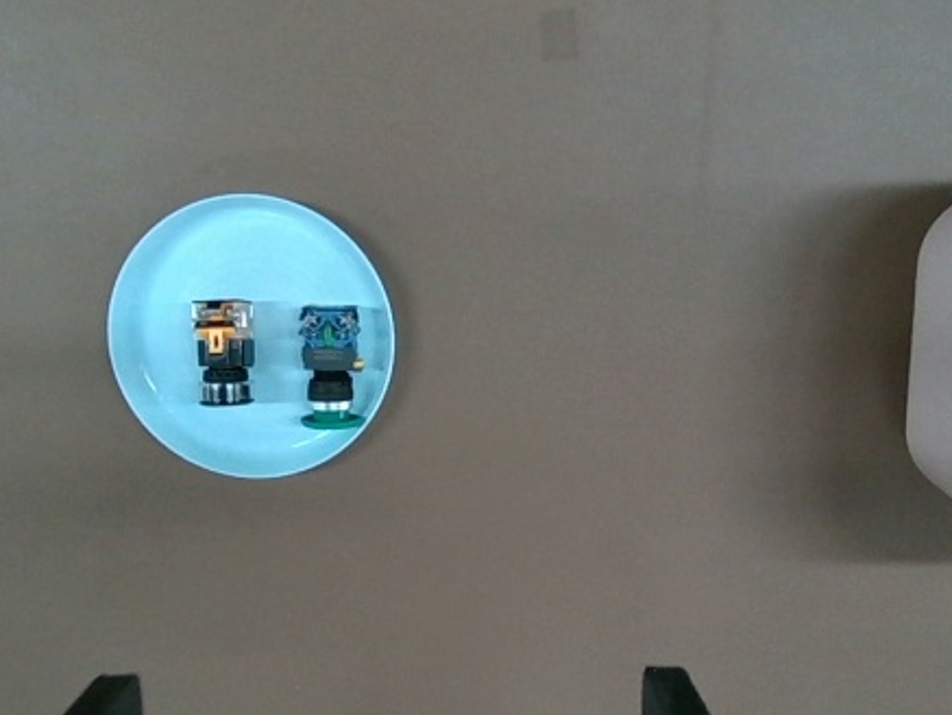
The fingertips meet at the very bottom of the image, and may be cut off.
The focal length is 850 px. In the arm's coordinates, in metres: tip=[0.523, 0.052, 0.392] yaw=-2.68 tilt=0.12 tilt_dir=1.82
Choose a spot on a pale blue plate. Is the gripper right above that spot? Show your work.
Pale blue plate: pixel (262, 249)
Spot straight below the gripper: (451, 334)
Error right in the picture ≈ -0.121 m
Error up in the picture ≈ 0.057 m
Picture right, in the arm's axes = (cos(yaw), sin(yaw)) = (cos(-2.68), sin(-2.68)) = (-0.895, -0.445)
Picture up, in the arm's axes = (-sin(yaw), cos(yaw)) = (0.445, -0.895)
Move = error right × picture right + error up × picture up = -0.121 × (-0.895, -0.445) + 0.057 × (0.445, -0.895) = (0.134, 0.003) m
Goal = tip + move = (0.523, 0.052) + (0.134, 0.003) = (0.657, 0.055) m
Length of the move = √(0.134² + 0.003²) = 0.134 m
Lined up (within 0.02 m)? 0.134 ≥ 0.02, so no
